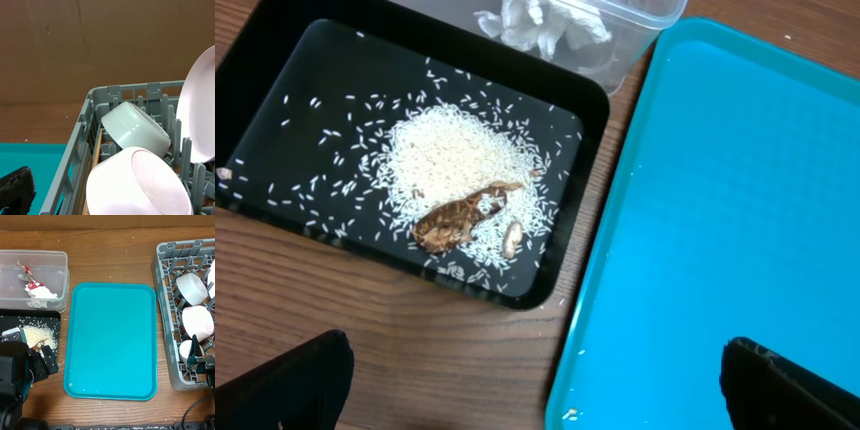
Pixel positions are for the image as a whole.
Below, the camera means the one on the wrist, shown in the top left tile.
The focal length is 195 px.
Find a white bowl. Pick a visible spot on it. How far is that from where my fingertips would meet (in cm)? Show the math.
Where the fingertips would meet: pixel (124, 177), depth ≈ 9.5 cm
White bowl: pixel (135, 129), depth ≈ 26.4 cm
Ahead = object depth − fingertip depth = 26.4 − 9.5 = 16.9 cm
Right of the fingertips ≈ 1.5 cm
Down from the fingertips ≈ -0.4 cm
Distance = √(ahead² + right² + down²) = √(16.9² + 1.5² + (-0.4)²) = 17.0 cm
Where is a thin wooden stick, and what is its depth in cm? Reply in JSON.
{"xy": [95, 156], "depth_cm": 35.8}
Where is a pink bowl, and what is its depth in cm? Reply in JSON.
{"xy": [138, 183], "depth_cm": 17.6}
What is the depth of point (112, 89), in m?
0.452
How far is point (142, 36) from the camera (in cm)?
53.8
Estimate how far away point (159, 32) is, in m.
0.530
